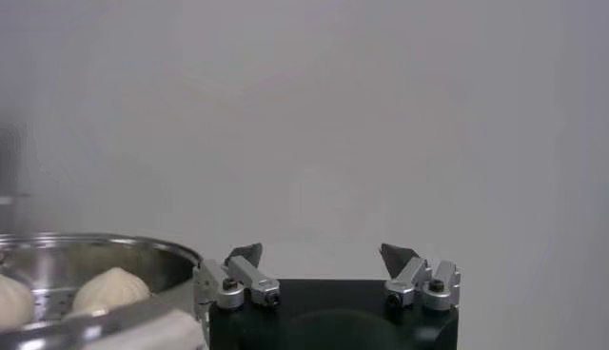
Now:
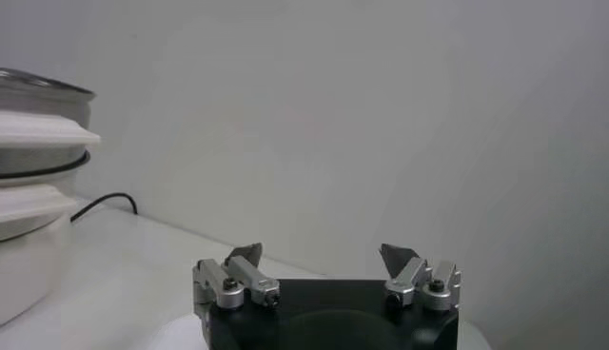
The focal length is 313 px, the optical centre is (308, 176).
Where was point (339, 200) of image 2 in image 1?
[473, 336]
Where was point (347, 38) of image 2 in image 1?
[448, 148]
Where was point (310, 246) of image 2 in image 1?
out of view
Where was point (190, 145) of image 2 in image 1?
[291, 275]
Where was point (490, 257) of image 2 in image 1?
out of view
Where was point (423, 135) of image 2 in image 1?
[577, 250]
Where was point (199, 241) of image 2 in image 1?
out of view
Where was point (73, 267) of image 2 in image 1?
out of view
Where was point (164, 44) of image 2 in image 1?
[259, 176]
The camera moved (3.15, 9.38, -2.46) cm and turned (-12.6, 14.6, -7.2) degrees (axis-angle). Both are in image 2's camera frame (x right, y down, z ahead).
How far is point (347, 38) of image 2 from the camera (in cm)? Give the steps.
In image 1: (448, 148)
Lens distortion: small
Without the rotation = (448, 148) rotated by (12.6, -14.6, 7.2) degrees = (370, 94)
Parallax in y = 94 − 38 = 56 px
Pixels from centre = 94 − 176 = -82 px
Depth = (focal length × move down − pixels from centre × move ahead) / parallax = (313 × 9.38 − (-82) × (-2.46)) / 56 = (2935.94 − 201.72) / 56 = 2734.22 / 56 = 48.8 cm
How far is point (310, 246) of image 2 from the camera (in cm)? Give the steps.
In image 1: out of view, so can't triangulate
Estimated depth ≈ 53.7 cm
